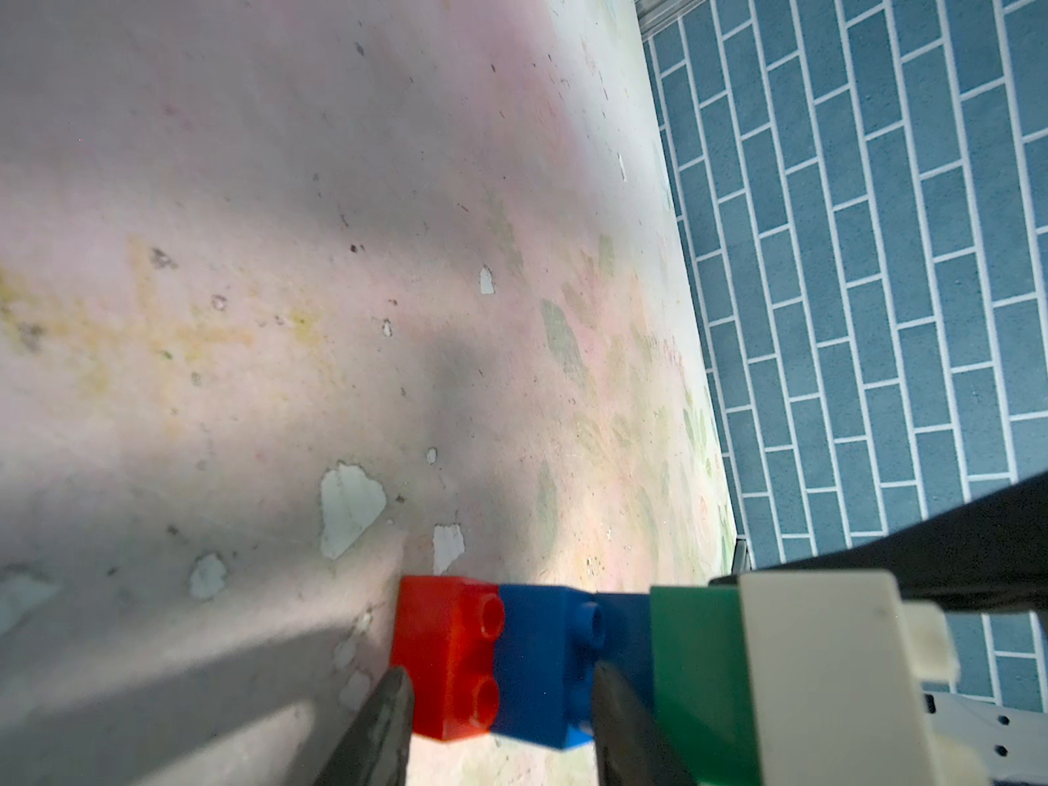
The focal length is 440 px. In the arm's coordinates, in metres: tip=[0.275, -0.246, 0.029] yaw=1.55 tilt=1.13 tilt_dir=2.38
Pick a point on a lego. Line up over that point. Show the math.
Lego: pixel (450, 612)
Going straight down, the gripper lands at: (500, 670)
Offset right in the image: about -0.009 m
Offset up in the image: about 0.012 m
Image right, in the arm's axes = (cos(yaw), sin(yaw)) = (cos(1.55), sin(1.55)) = (0.021, 1.000)
Image up, in the arm's axes = (-sin(yaw), cos(yaw)) = (-1.000, 0.021)
Move = offset right * image right + offset up * image up = -0.009 * (0.021, 1.000) + 0.012 * (-1.000, 0.021) = (-0.012, -0.009) m
Target = tip + move = (0.275, -0.246) + (-0.012, -0.009) = (0.263, -0.255) m
Distance to move = sqrt((-0.012)^2 + (-0.009)^2) = 0.015 m
Lined up before the move (within 0.02 m)? 0.015 < 0.02, so yes
